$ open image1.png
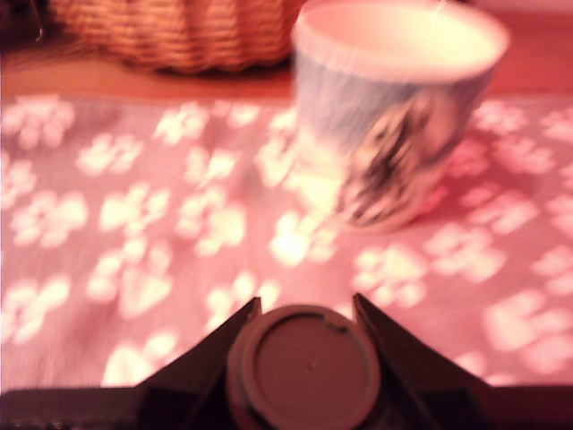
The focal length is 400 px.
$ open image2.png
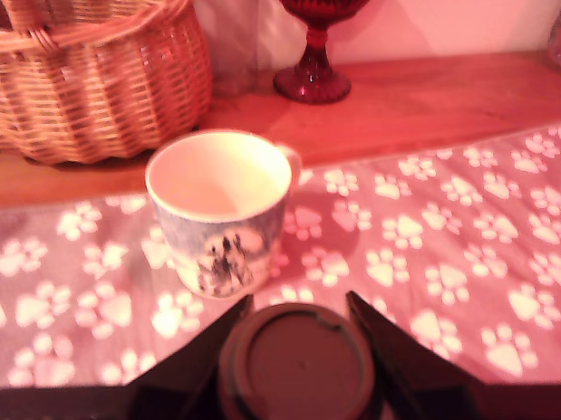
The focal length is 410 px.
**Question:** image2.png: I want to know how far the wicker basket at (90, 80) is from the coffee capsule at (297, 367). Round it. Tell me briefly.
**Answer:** Around 28 cm, point to point.

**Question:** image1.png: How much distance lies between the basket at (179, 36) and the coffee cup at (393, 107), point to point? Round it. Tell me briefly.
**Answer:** 18 cm

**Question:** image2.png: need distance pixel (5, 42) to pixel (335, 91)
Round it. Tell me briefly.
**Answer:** Best guess: 31 cm.

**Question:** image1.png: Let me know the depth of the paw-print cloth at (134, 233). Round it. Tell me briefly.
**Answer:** Looks like 20 cm.

